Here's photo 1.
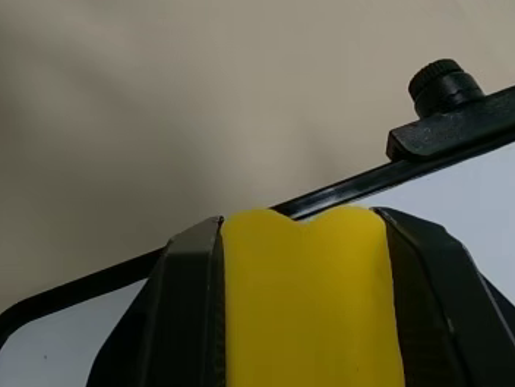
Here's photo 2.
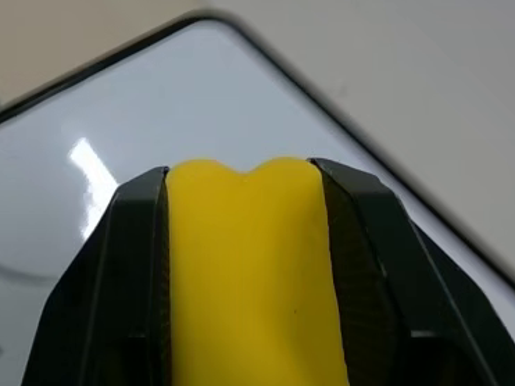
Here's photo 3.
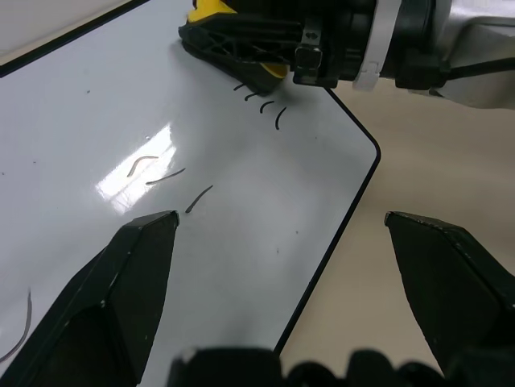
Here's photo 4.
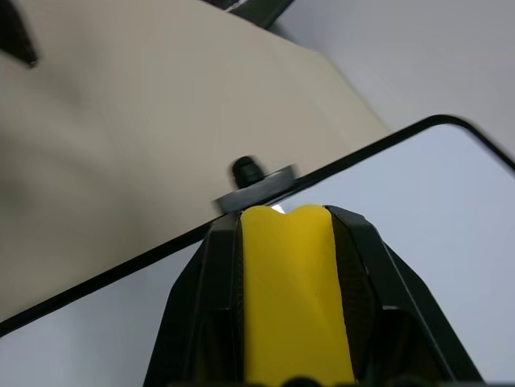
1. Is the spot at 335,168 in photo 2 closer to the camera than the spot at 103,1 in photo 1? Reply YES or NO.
YES
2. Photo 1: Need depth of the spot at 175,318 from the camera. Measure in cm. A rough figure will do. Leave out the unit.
7
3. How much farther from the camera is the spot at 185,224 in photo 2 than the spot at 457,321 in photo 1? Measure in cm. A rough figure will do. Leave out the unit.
2
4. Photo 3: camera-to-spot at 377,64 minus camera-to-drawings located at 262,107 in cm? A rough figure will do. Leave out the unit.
-6
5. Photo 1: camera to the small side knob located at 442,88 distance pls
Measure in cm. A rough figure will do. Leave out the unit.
13
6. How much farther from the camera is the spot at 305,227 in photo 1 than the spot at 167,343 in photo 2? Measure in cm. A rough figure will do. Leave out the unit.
2
